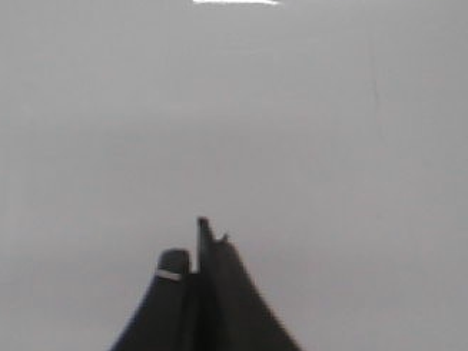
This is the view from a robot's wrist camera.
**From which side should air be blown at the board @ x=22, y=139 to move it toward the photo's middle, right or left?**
left

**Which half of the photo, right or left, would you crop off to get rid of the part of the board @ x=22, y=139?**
left

